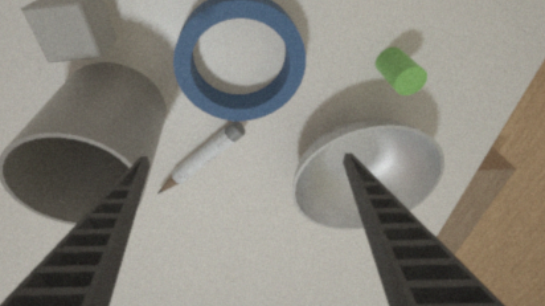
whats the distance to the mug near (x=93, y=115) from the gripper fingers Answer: 0.11 m
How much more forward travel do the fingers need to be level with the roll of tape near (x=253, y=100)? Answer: 0.11 m
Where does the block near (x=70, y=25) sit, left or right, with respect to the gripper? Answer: left
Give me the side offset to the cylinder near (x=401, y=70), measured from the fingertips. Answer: right 0.12 m
